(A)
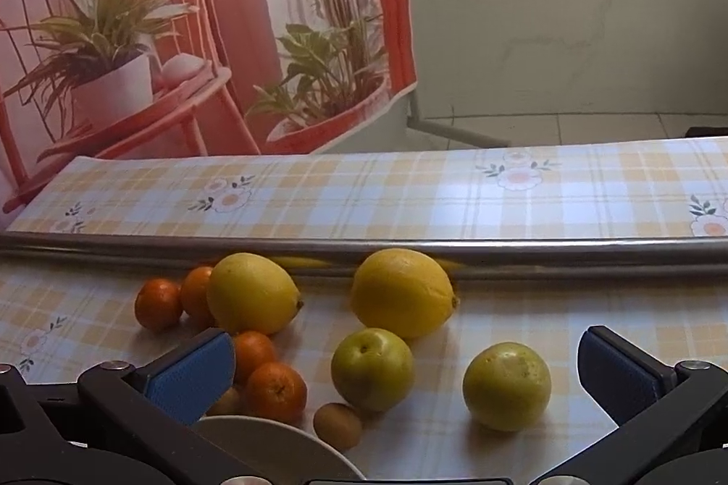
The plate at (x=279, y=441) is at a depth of 26.2 centimeters.
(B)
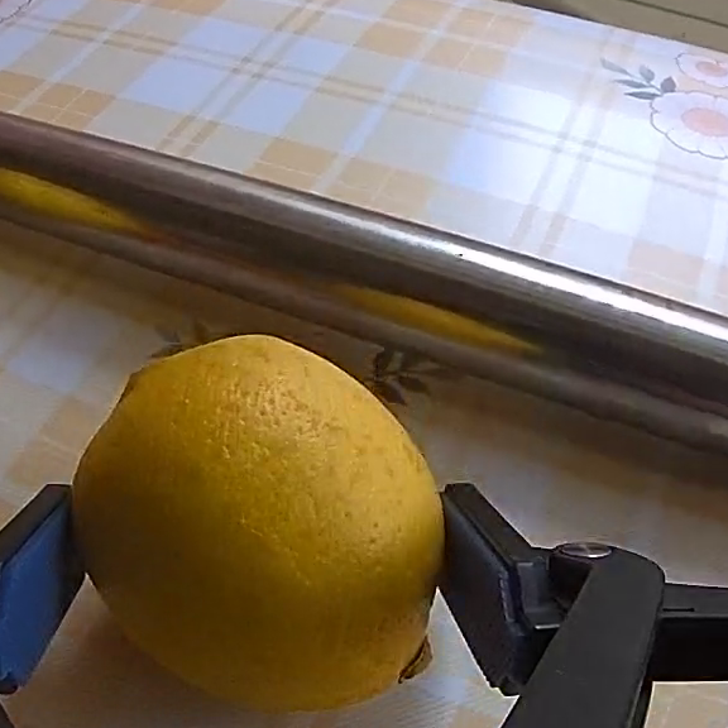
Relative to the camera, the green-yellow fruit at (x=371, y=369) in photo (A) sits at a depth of 27.6 centimeters.
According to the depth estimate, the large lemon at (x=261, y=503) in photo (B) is 11.3 centimeters from the camera.
